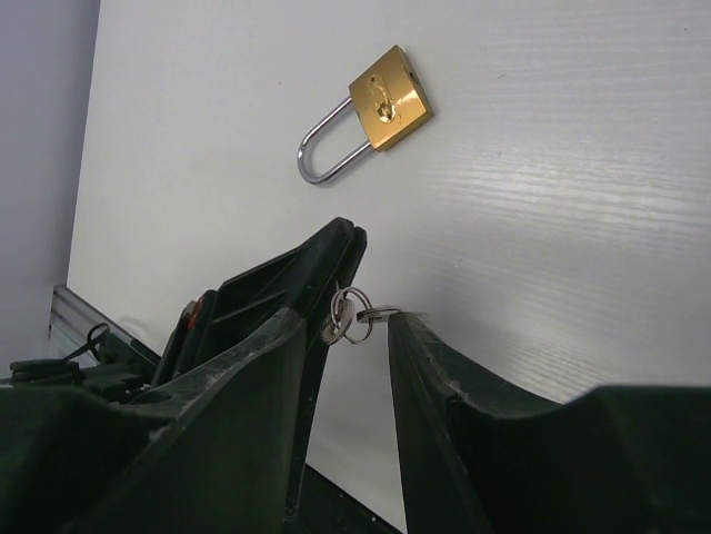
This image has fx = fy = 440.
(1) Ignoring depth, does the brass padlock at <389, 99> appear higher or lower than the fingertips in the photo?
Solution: higher
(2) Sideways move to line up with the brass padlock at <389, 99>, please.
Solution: right 1.0 in
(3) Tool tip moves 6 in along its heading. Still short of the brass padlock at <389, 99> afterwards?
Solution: yes
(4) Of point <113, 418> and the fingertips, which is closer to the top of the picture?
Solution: the fingertips
